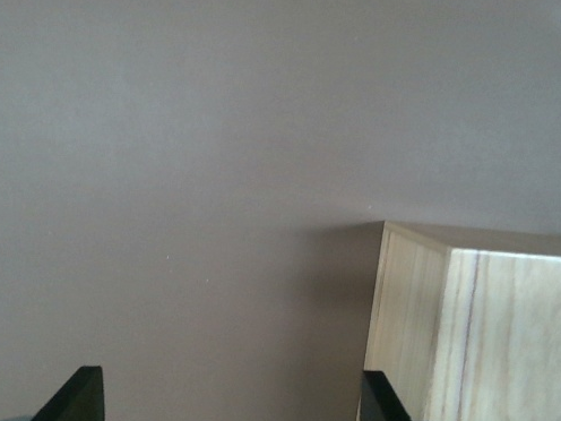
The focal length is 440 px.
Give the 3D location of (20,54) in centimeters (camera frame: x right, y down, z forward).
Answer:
(-35.0, -21.0, 58.1)

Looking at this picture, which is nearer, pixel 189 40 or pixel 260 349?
pixel 189 40

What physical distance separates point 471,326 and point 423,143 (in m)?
0.287

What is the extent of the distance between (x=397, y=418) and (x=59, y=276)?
0.608m

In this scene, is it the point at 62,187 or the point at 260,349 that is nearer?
the point at 62,187

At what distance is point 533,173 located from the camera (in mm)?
658

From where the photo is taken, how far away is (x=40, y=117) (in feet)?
1.937

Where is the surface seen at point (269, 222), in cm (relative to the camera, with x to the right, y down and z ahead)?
(-1.6, 1.8, 63.2)

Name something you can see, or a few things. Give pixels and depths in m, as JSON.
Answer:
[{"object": "wood box", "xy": [507, 328], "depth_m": 0.450}]

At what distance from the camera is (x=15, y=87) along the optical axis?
0.584 m

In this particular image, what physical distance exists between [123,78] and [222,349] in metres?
0.410

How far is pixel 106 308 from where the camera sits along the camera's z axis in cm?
62.4

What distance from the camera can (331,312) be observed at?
2.141 ft

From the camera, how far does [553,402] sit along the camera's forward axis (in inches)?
18.25

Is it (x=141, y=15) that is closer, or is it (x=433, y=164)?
(x=141, y=15)

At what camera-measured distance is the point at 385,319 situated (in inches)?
23.65

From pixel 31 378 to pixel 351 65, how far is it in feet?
2.139

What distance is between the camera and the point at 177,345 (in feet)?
2.093
